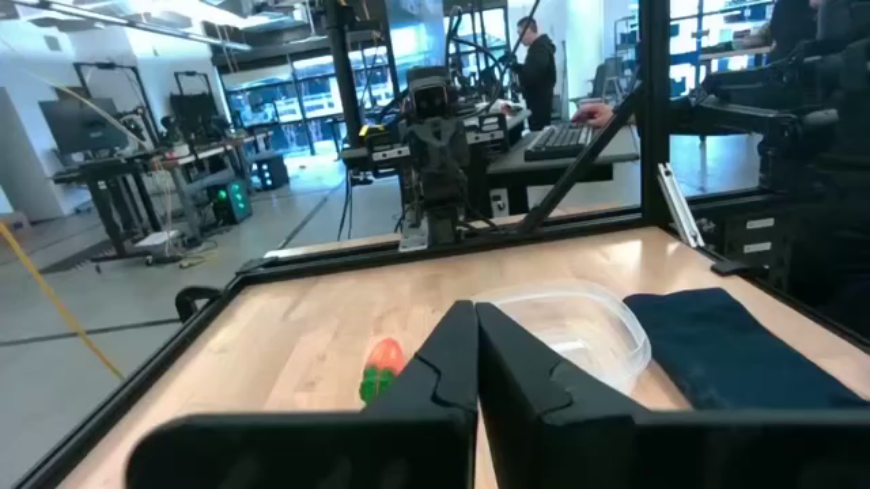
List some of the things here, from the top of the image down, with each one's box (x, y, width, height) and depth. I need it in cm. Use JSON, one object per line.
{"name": "computer monitor", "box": [170, 92, 49, 47], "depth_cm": 425.6}
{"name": "computer monitor", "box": [39, 98, 89, 57], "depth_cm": 350.7}
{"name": "computer keyboard", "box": [525, 125, 70, 37], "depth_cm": 112.5}
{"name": "black computer tower", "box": [251, 153, 39, 37], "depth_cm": 492.5}
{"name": "black computer tower", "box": [207, 181, 46, 44], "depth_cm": 434.0}
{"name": "clear plastic container", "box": [473, 281, 178, 113], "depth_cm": 49.2}
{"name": "dark blue cloth", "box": [624, 288, 245, 121], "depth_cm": 39.4}

